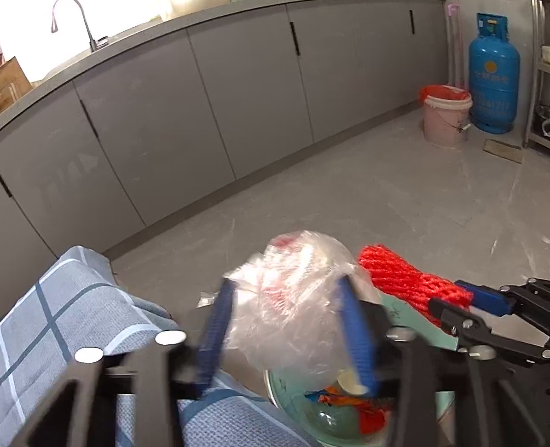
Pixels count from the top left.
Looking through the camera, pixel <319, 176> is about 122.1 cm away.
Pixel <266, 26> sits 88.4 cm from the camera.
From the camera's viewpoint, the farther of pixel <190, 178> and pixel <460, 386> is pixel <190, 178>.
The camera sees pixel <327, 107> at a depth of 120.8 cm.
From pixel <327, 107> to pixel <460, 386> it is 129.7 cm.
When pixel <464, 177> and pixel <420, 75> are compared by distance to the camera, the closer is pixel <464, 177>.
